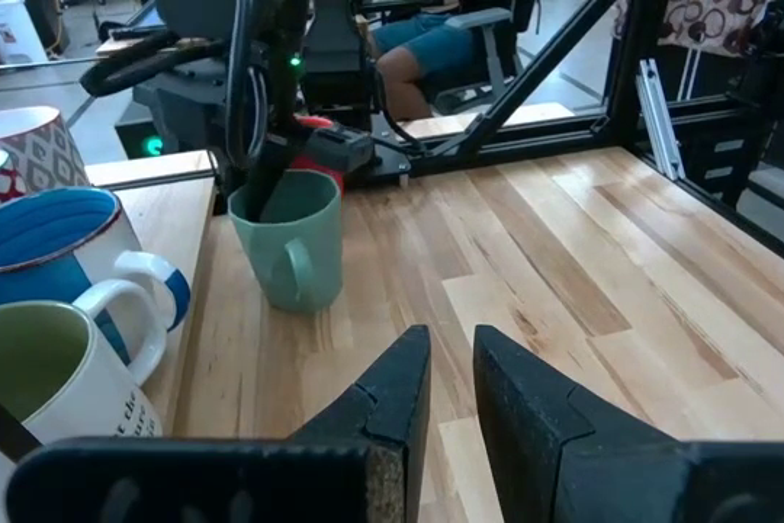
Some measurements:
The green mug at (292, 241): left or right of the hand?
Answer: left
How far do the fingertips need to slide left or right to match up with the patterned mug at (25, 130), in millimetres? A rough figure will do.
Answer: 324 left
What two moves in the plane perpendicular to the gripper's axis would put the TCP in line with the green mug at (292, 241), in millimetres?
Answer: 104 left, 51 down
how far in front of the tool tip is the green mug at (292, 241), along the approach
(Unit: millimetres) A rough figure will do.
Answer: 249
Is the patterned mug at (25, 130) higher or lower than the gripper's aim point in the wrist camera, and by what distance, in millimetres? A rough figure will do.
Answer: 30 up
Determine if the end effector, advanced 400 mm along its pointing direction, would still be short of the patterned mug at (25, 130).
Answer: No.
